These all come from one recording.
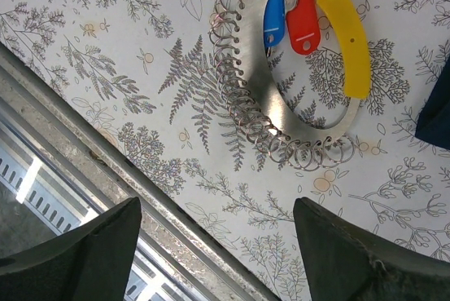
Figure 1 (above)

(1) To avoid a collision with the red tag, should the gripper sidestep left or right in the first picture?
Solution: left
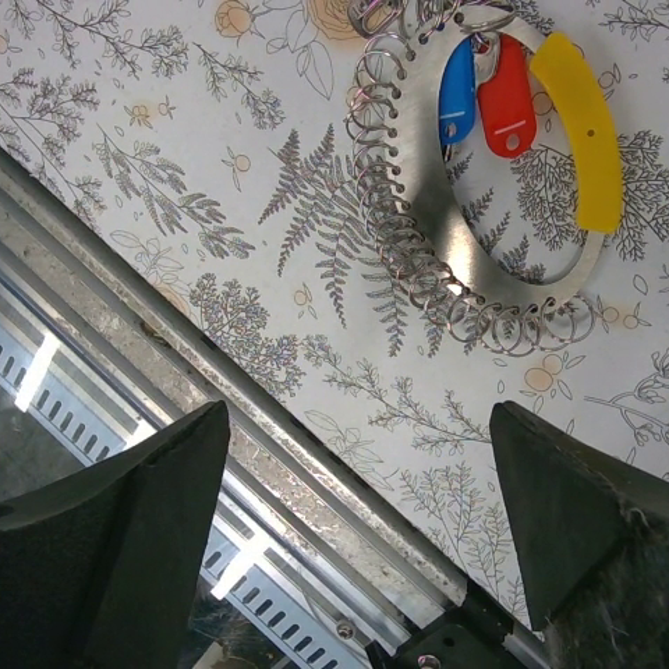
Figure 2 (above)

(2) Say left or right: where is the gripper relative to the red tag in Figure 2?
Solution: left
